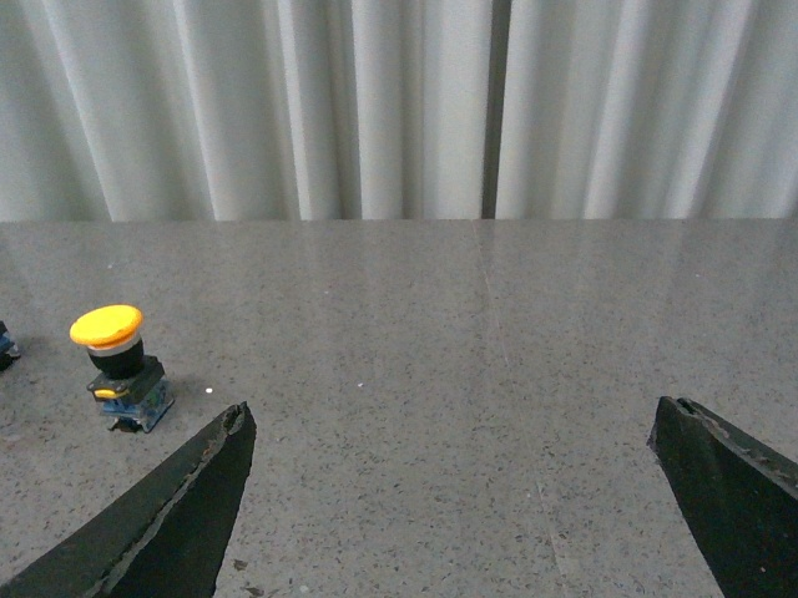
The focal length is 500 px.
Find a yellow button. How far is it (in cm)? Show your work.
Location: (106, 327)
Edge pixels: (71, 326), (137, 326)
Span in the image = 137 - 71 = 66 px
Actual span ≈ 3.7 cm
Depth = focal length * actual span / span in the image = 500 * 3.7 / 66 = 28.0 cm
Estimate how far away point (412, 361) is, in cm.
38.6
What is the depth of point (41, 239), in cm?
60.6
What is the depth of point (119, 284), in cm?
50.5
